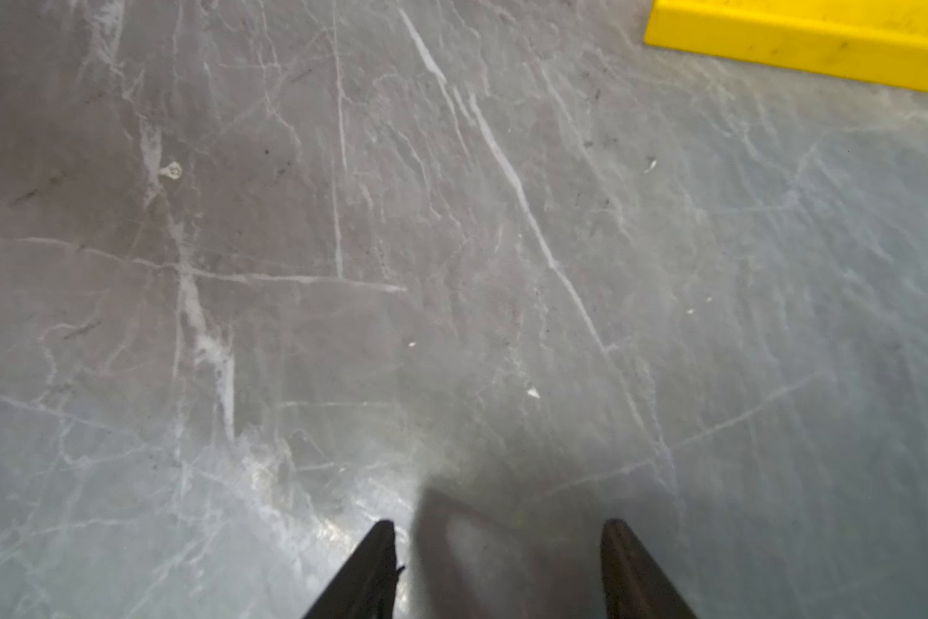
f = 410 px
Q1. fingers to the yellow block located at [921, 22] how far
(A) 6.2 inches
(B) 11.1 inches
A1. (A) 6.2 inches

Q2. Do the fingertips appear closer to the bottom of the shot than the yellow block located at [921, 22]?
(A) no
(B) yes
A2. (B) yes

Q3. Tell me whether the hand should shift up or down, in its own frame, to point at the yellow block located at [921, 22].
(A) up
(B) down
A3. (A) up

